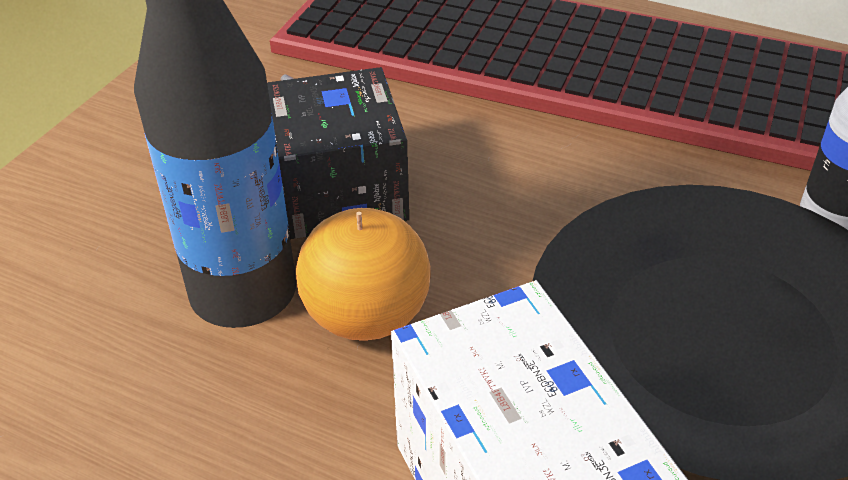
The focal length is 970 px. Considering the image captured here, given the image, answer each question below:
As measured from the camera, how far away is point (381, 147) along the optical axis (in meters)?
0.534

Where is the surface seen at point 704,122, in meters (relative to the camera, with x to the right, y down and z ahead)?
(0.180, -0.076, 0.621)

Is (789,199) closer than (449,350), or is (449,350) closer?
(449,350)

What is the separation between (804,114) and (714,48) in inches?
3.38

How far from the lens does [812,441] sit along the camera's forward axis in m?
0.448

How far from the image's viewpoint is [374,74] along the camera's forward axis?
22.84 inches

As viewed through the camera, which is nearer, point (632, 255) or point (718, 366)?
point (718, 366)

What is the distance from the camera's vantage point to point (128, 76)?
691 mm

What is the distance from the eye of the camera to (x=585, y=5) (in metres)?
0.722

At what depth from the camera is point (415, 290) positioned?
481 mm

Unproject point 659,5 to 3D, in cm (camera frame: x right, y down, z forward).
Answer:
(18.4, -18.3, 75.4)

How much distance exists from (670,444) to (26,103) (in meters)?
1.815

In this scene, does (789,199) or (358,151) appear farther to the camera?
(789,199)

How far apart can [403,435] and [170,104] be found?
0.593ft

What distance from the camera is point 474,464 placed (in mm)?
355

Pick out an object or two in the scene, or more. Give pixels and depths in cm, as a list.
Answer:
- keyboard [590, 67]: 66.3 cm

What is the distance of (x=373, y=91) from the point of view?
567 mm

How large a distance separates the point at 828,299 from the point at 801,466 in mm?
121
